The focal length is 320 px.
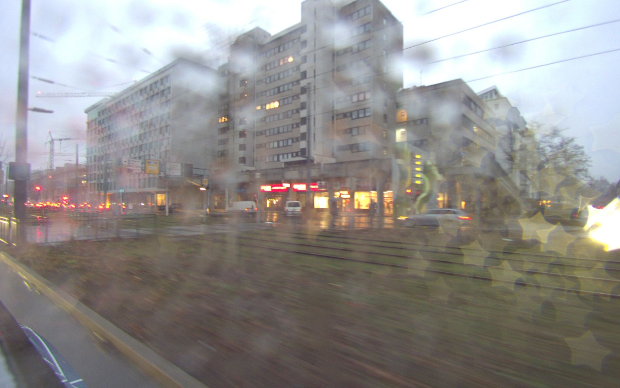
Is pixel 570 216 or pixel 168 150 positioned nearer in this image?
pixel 570 216

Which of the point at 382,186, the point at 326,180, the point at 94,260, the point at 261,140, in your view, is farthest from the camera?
the point at 261,140

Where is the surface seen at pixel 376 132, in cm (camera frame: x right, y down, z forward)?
(1174, -966, 5316)

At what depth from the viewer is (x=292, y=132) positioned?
209 feet

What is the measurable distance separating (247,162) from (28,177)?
59.7 meters

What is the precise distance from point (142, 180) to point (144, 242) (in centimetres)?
3424

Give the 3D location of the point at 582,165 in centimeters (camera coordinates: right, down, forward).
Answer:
(2497, -244, 2899)

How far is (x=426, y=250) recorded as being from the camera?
11.0 metres

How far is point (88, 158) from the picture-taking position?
131 ft

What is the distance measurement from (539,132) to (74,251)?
117ft

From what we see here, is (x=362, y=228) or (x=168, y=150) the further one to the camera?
(x=168, y=150)

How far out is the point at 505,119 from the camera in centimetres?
7346

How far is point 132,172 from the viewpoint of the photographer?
42.3 metres

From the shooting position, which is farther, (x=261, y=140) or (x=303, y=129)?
(x=261, y=140)

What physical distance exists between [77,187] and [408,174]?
154ft

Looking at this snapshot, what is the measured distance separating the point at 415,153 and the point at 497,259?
26799 millimetres

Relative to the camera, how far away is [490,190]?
136 ft

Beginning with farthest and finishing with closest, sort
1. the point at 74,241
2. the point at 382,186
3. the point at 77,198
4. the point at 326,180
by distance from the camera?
the point at 77,198, the point at 326,180, the point at 382,186, the point at 74,241

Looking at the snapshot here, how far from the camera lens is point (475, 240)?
13904 millimetres

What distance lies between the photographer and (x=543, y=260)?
355 inches

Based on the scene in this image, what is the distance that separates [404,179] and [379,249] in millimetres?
25574

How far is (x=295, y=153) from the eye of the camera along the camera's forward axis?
63012 millimetres

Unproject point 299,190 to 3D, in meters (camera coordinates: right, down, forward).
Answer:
(-0.78, -0.39, 46.54)
